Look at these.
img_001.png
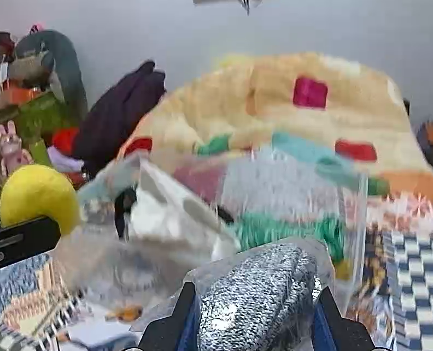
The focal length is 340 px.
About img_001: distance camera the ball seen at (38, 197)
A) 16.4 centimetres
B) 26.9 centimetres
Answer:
A
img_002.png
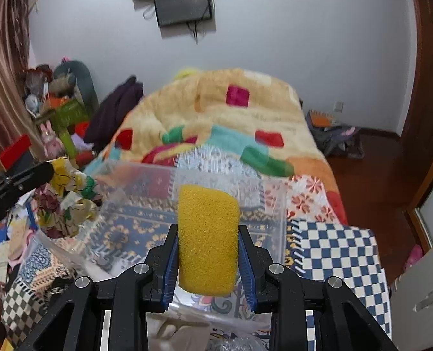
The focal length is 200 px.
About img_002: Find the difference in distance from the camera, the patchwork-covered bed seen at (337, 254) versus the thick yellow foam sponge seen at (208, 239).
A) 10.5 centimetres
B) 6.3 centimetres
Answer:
A
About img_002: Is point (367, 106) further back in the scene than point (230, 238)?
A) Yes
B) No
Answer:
A
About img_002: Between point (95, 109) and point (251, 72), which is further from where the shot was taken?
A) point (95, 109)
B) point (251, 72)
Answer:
A
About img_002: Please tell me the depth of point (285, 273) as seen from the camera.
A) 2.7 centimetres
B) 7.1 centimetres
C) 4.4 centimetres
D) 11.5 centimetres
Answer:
B
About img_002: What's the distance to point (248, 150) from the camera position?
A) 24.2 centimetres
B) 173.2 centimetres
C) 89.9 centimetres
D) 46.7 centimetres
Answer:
D
